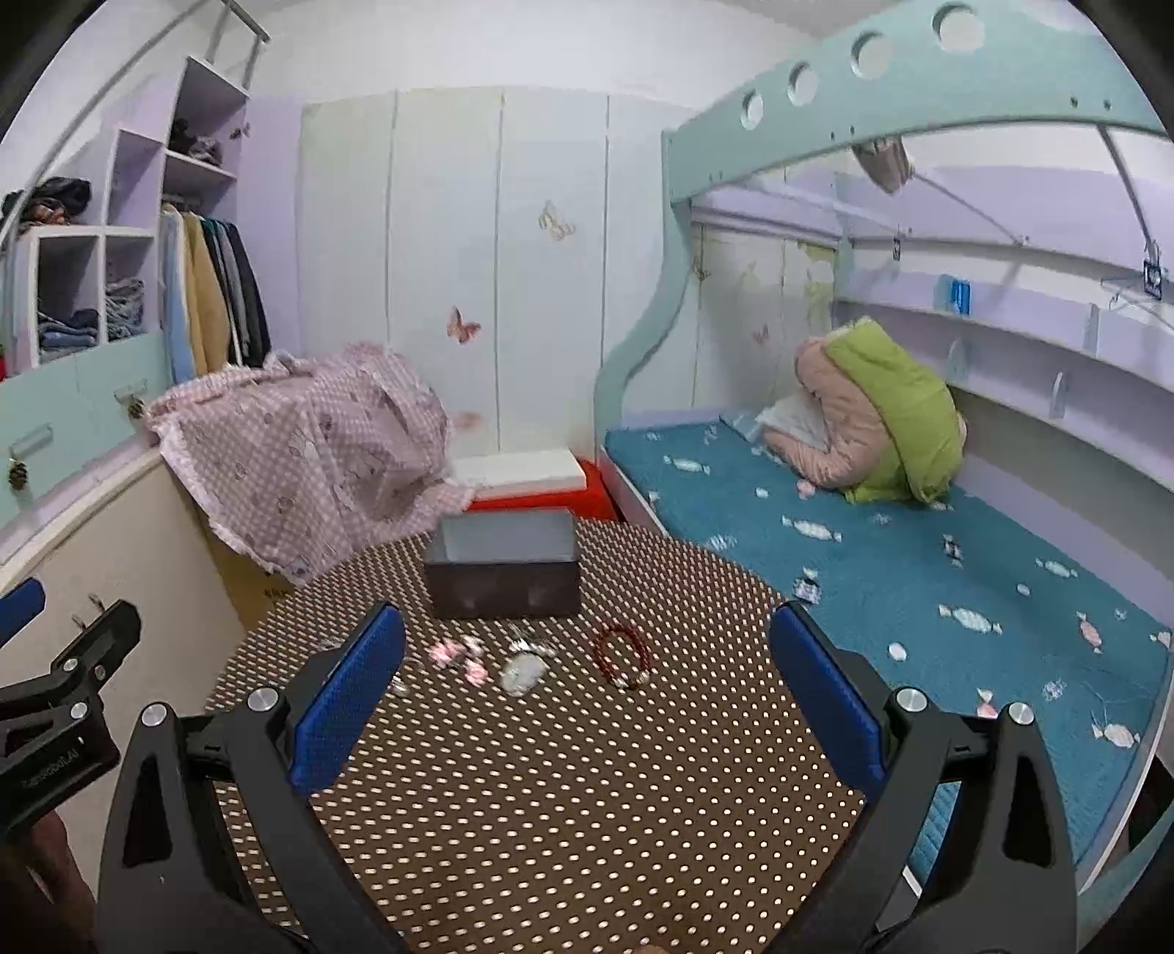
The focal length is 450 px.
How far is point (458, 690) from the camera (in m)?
0.325
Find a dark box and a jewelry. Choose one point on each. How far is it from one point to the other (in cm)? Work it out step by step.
Dark box: pixel (495, 564), depth ≈ 38.4 cm
Jewelry: pixel (625, 630), depth ≈ 39.4 cm
Difference in the image plane ≈ 13.0 cm
Depth difference = 39.4 - 38.4 = 1.0 cm
Distance = √(difference in the image plane² + depth difference²) = √(13.0² + 1.0²) = 13.0 cm
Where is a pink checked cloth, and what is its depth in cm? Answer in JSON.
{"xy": [307, 465], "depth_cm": 83.2}
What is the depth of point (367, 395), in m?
1.100
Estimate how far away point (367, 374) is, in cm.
116.2
